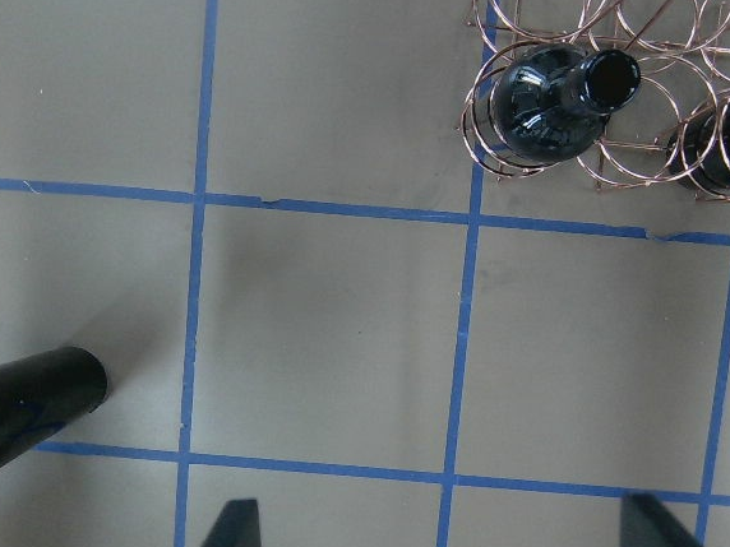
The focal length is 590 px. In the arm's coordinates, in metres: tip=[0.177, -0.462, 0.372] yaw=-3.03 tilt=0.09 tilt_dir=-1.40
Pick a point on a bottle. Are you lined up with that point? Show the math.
Bottle: pixel (546, 109)
Spot straight below the gripper: (409, 344)
Offset right in the image ≈ 0.080 m
Offset up in the image ≈ 0.155 m
Image right, in the arm's axes = (cos(yaw), sin(yaw)) = (cos(-3.03), sin(-3.03)) = (-0.994, -0.111)
Image up, in the arm's axes = (-sin(yaw), cos(yaw)) = (0.111, -0.994)
Move = offset right * image right + offset up * image up = 0.080 * (-0.994, -0.111) + 0.155 * (0.111, -0.994) = (-0.062, -0.163) m
New position = tip + move = (0.177, -0.462) + (-0.062, -0.163) = (0.115, -0.625) m
Distance to move = sqrt((-0.062)^2 + (-0.163)^2) = 0.174 m
Lined up (within 0.02 m)? 0.174 >= 0.02, so no
